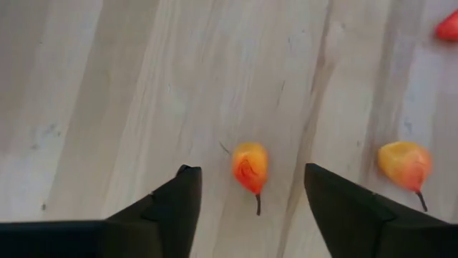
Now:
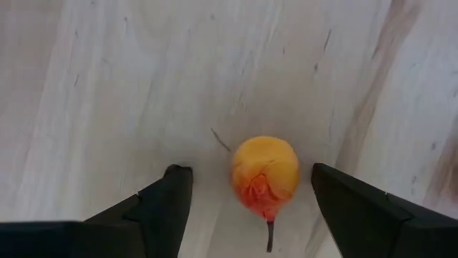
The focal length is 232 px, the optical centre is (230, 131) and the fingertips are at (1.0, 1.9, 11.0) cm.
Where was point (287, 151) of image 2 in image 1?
[261, 149]
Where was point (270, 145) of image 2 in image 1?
[251, 145]
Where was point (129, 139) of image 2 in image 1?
[172, 150]
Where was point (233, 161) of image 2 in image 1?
[232, 157]
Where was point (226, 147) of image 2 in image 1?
[228, 152]
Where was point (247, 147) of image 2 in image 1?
[239, 149]
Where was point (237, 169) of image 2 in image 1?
[233, 161]
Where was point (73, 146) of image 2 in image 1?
[140, 156]
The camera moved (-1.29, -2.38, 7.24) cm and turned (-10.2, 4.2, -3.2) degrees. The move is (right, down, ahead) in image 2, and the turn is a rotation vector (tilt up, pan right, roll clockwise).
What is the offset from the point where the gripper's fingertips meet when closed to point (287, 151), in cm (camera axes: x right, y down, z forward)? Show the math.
In image 1: (261, 149)
Lens distortion: small
Without the rotation = (261, 149) rotated by (10.2, -4.2, 3.2) degrees = (244, 109)
Parallax in x = 244 - 287 = -43 px
Pixels from centre = 244 - 230 = 14 px
Depth = (focal length * move right - pixels from centre * move ahead) / parallax = (232 * (-1.29) - 14 * 7.24) / (-43) = (-299.28 - 101.36) / (-43) = -400.64 / (-43) = 9.3 cm
Right of the camera = (x - centre x) * depth / focal length = (287 - 230) * 9.3 / 232 = 2.3 cm
Down from the camera = (y - centre y) * depth / focal length = (151 - 131) * 9.3 / 232 = 0.8 cm
From the fingertips = (right, down, depth) - fingertips = (2.3, 0.8, 9.3) - (1.0, 1.9, 11.0) = (1.3, -1.1, -1.7) cm
Between the fingers? maybe
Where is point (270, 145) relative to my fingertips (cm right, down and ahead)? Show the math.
In image 1: (251, 145)
Lens distortion: small
Without the rotation = (251, 145) rotated by (10.2, -4.2, 3.2) degrees = (234, 104)
Parallax in y = 104 - 145 = -41 px
Pixels from centre = 104 - 131 = -27 px
Depth = (focal length * move down - pixels from centre * move ahead) / parallax = (232 * (-2.38) - (-27) * 7.24) / (-41) = (-552.16 - (-195.48)) / (-41) = -356.68 / (-41) = 8.7 cm
Right of the camera = (x - centre x) * depth / focal length = (270 - 230) * 8.7 / 232 = 1.5 cm
Down from the camera = (y - centre y) * depth / focal length = (145 - 131) * 8.7 / 232 = 0.5 cm
From the fingertips = (right, down, depth) - fingertips = (1.5, 0.5, 8.7) - (1.0, 1.9, 11.0) = (0.5, -1.4, -2.3) cm
Between the fingers? no
